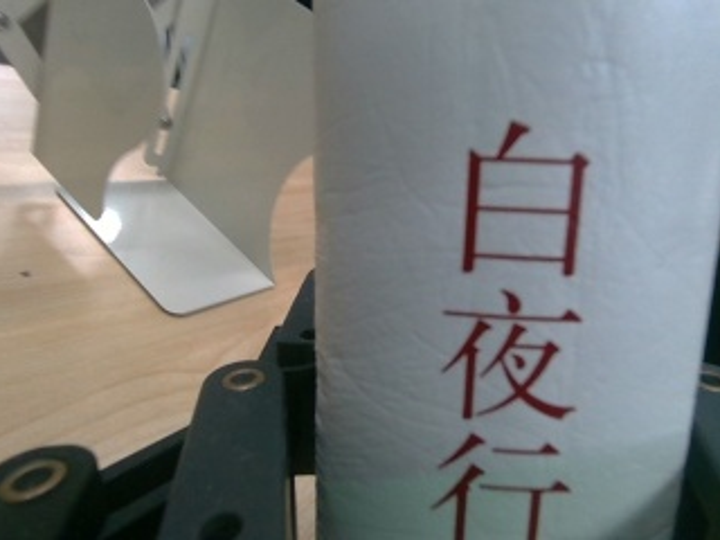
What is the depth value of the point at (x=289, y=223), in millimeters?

That's 448 mm.

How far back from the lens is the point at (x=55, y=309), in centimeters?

That's 27 cm.

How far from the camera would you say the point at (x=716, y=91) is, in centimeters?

Estimated at 5 cm.

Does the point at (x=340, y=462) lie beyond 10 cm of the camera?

no

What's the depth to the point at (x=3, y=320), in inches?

The depth is 10 in.

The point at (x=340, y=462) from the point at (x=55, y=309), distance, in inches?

Somewhere around 10 in.

